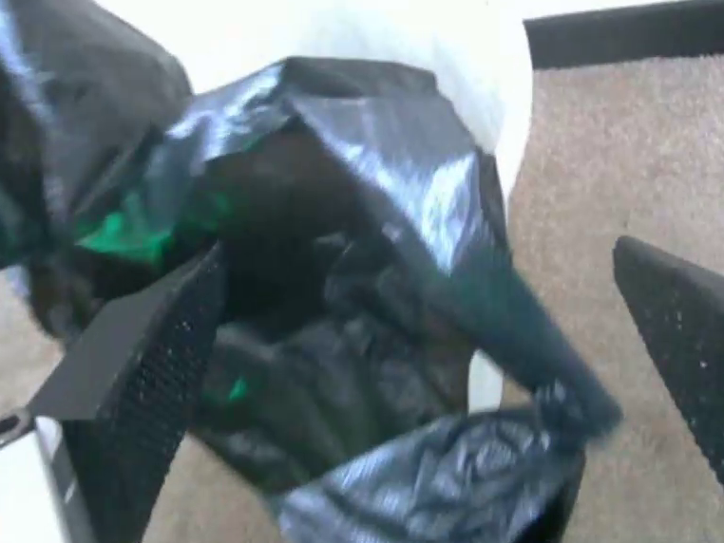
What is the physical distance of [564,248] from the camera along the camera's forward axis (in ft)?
1.55

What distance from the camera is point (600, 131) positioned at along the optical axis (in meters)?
0.52

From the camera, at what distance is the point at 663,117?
505 mm

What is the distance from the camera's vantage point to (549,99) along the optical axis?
568 mm

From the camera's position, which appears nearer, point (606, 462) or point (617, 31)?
point (606, 462)

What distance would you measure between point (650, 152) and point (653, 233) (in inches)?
3.35

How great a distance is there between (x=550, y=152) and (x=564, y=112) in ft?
0.17

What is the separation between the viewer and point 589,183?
1.634 ft

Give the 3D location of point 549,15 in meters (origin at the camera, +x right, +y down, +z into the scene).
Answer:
(0.236, -0.242, 0.560)

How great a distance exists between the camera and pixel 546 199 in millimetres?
504

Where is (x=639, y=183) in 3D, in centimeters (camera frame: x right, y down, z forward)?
(29.8, -7.1, 47.9)

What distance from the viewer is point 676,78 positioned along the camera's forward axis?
1.712 ft

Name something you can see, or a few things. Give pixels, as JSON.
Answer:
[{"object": "bag", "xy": [370, 215]}]

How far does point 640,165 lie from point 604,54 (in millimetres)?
138

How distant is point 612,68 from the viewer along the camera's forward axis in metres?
0.56

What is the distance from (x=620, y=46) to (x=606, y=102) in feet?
0.20
